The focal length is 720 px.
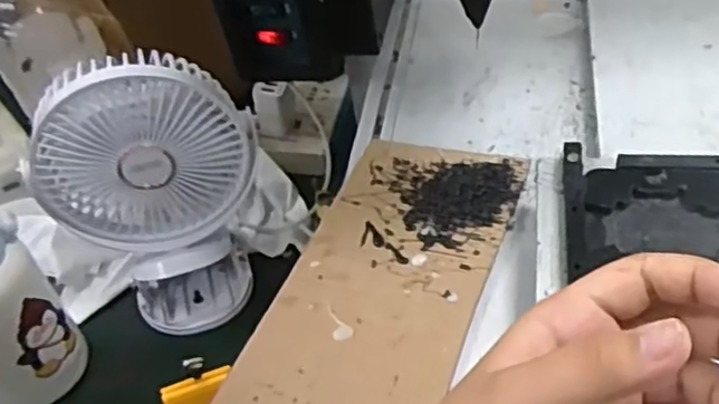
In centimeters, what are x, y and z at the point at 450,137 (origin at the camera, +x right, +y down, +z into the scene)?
(6.6, -4.5, 50.6)

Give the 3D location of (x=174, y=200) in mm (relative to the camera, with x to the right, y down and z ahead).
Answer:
(-144, 0, 598)

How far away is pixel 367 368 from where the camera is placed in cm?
37.6

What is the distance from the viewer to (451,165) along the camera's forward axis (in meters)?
0.475

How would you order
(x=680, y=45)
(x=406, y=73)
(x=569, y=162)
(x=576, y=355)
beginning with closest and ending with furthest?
(x=576, y=355) → (x=569, y=162) → (x=680, y=45) → (x=406, y=73)

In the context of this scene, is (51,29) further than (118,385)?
Yes

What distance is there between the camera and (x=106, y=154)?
1.820 feet

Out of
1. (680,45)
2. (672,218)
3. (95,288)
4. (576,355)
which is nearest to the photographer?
(576,355)

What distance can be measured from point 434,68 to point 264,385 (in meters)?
0.295

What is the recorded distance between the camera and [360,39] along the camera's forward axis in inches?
22.59

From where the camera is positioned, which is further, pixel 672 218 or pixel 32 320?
pixel 32 320

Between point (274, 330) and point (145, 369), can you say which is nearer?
point (274, 330)

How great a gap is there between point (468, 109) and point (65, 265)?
1.216 feet

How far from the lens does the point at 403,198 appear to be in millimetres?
463

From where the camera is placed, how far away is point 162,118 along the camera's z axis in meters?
0.542

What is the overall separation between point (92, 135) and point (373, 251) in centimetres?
23.6

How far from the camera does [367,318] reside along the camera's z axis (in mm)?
400

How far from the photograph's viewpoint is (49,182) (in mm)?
554

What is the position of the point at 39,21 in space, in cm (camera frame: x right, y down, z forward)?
(-26.5, -15.0, 65.0)

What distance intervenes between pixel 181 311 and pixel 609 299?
446 mm

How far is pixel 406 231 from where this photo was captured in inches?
17.42

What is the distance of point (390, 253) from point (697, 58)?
0.882ft

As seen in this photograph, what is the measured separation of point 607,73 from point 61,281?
18.81 inches
